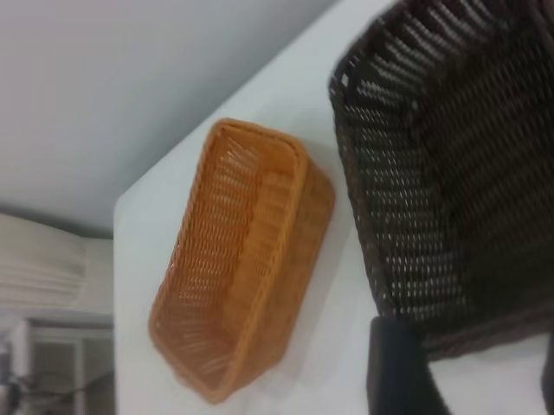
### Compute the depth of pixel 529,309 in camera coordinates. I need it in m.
0.309 meters

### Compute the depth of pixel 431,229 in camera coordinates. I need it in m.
0.449 meters

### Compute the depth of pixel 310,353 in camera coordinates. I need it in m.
0.565 meters

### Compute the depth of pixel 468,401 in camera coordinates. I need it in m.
0.424 meters

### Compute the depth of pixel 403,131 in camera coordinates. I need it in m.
0.505 meters

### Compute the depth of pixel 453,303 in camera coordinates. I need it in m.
0.413 meters

